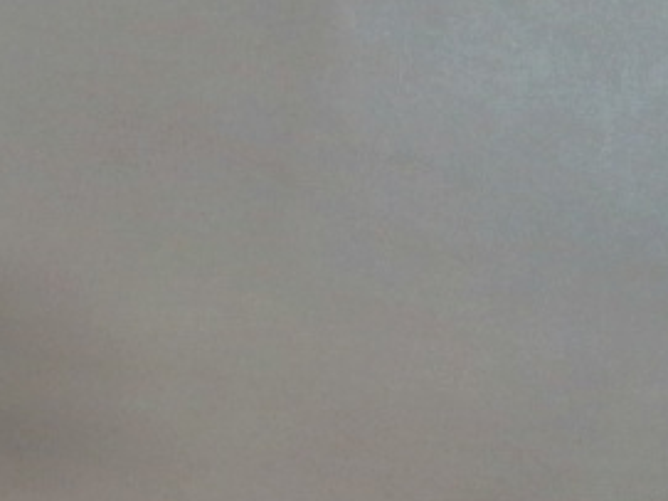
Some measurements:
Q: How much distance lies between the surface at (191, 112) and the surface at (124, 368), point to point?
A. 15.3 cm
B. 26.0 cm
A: A. 15.3 cm
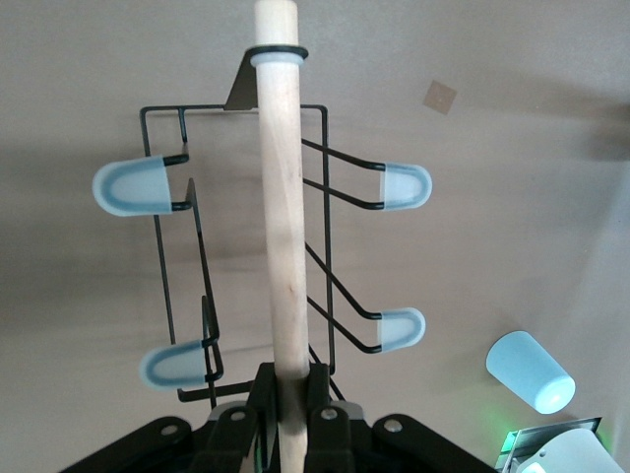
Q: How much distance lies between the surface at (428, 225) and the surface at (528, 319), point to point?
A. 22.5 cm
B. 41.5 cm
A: A. 22.5 cm
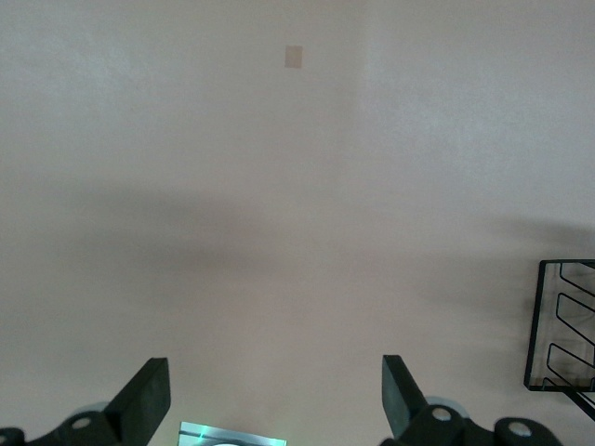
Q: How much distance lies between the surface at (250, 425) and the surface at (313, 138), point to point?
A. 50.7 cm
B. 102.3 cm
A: A. 50.7 cm
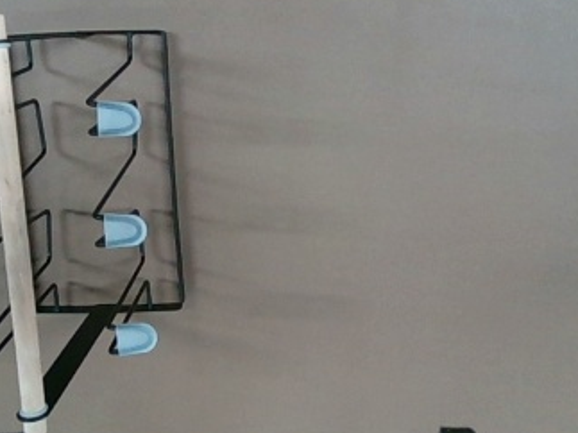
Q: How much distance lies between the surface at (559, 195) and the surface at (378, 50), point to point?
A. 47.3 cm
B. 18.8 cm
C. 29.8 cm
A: B. 18.8 cm
